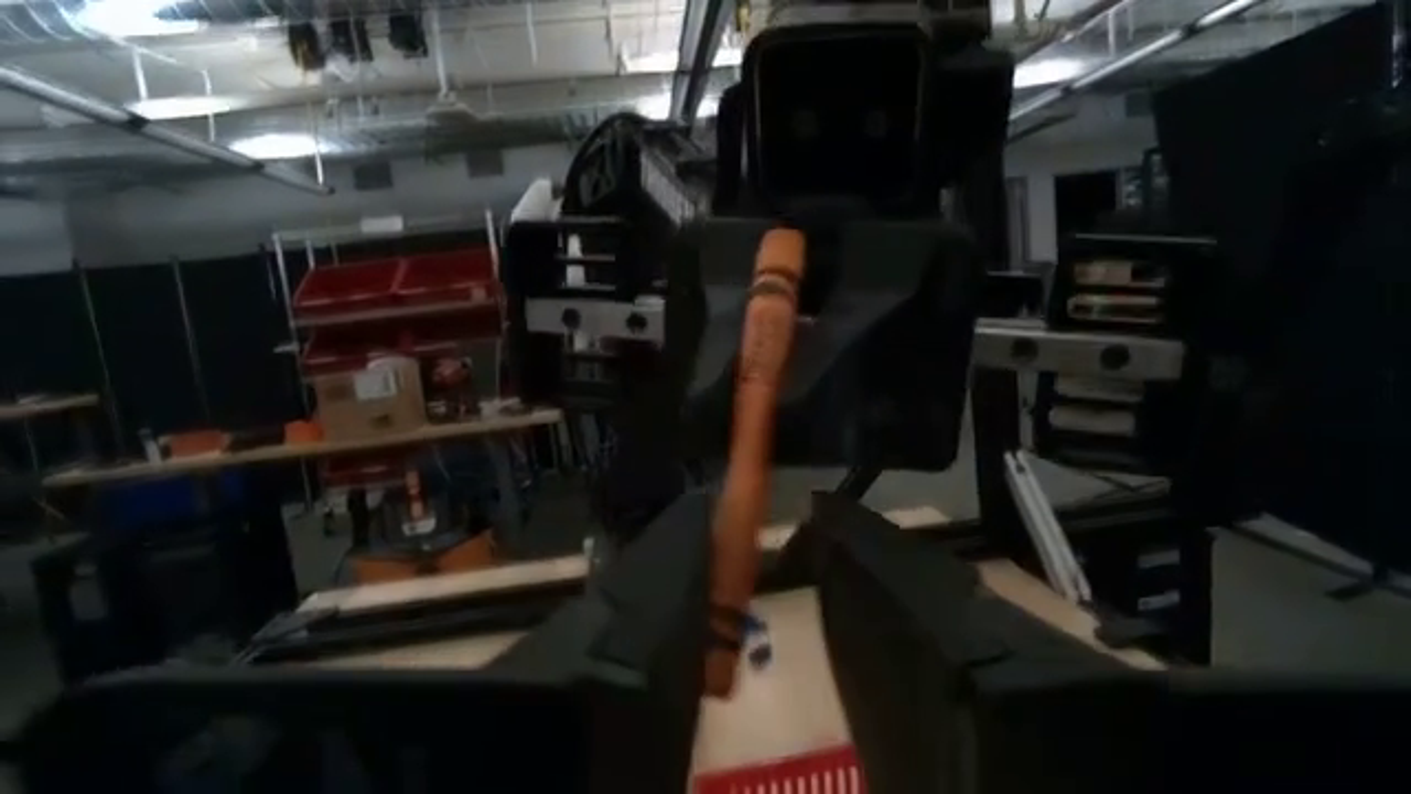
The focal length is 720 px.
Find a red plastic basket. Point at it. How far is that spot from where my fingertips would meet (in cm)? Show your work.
Where the fingertips would meet: pixel (776, 528), depth ≈ 11.0 cm
Red plastic basket: pixel (345, 287), depth ≈ 363.3 cm
Forward = object depth − fingertip depth = 363.3 − 11.0 = 352.3 cm
Right of the fingertips ≈ -188.0 cm
Down from the fingertips ≈ -61.0 cm
Total distance = √(forward² + right² + down²) = √(352.3² + (-188.0)² + (-61.0)²) = 404.0 cm
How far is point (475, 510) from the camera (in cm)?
271.1
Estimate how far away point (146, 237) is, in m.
4.01
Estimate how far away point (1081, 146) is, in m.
4.45
